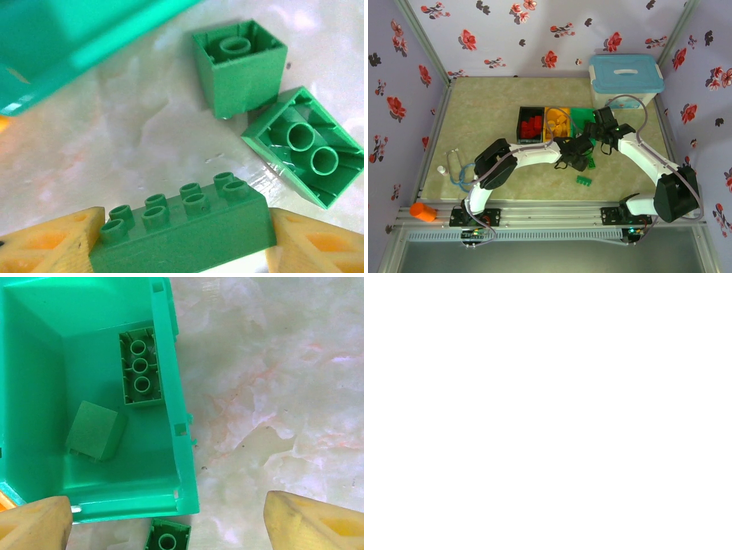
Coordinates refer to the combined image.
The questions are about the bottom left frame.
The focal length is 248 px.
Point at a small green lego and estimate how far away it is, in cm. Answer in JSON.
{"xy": [167, 541], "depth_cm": 18.6}
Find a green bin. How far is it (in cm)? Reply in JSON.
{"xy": [170, 389], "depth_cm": 14.1}
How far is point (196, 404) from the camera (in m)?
0.21
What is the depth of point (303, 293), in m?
0.21
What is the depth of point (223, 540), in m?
0.20
